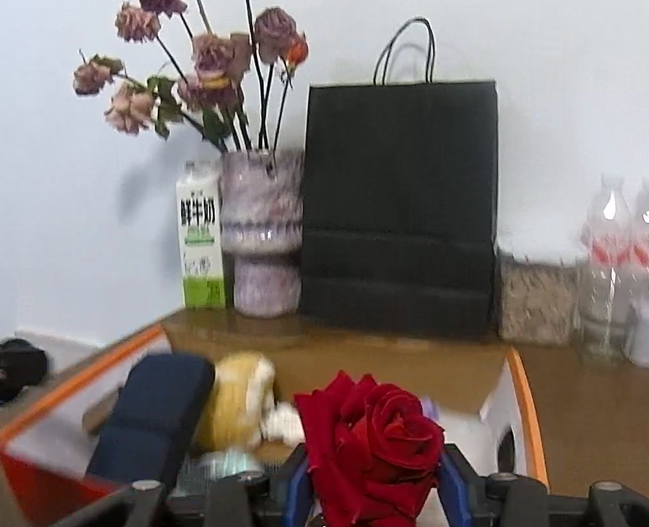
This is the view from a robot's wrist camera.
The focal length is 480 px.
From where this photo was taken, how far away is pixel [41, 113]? 99cm.
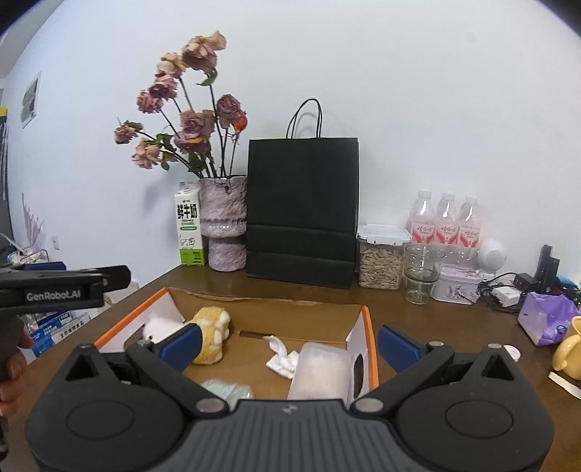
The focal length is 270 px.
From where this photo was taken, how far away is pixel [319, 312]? 39cm.
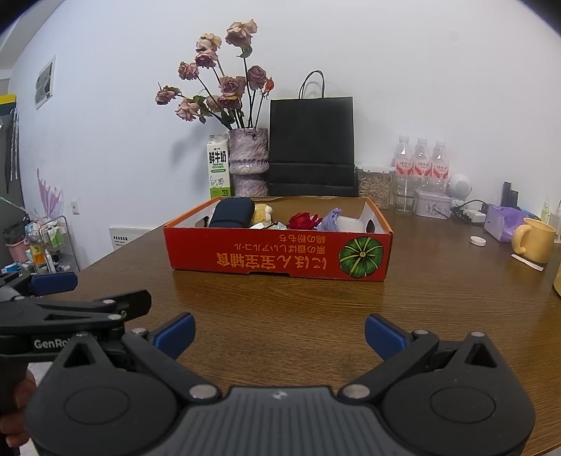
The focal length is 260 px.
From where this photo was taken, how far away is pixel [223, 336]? 26cm.
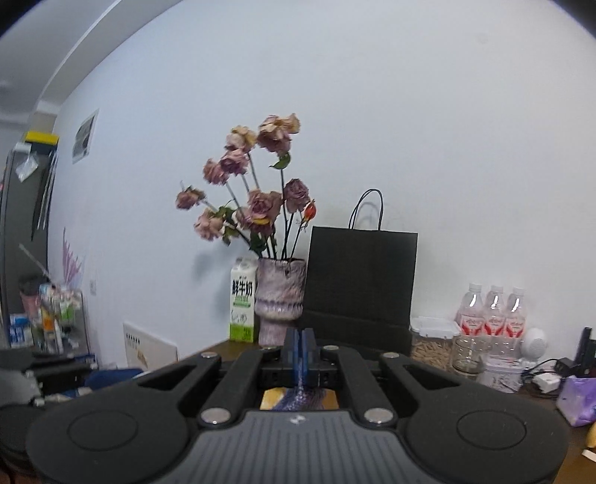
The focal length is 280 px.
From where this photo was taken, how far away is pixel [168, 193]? 99cm.
